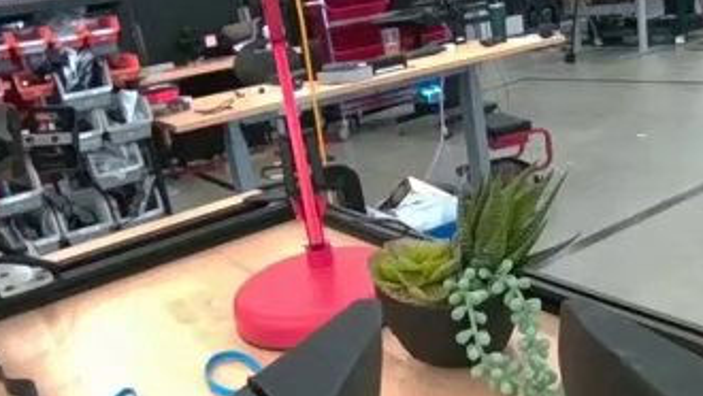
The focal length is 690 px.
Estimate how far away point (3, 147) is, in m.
0.488
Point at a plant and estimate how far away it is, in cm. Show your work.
Pixel: (505, 211)
Endpoints: (502, 392), (513, 179)
Size in the image = sqrt((513 - 502)^2 + (392 - 179)^2) = 213 px
True size: about 13.4 cm
Distance from the camera = focal length * true size / size in the image = 690 * 13.4 / 213 = 43.4 cm
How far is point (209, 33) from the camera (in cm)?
459.0
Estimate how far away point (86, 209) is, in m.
2.290
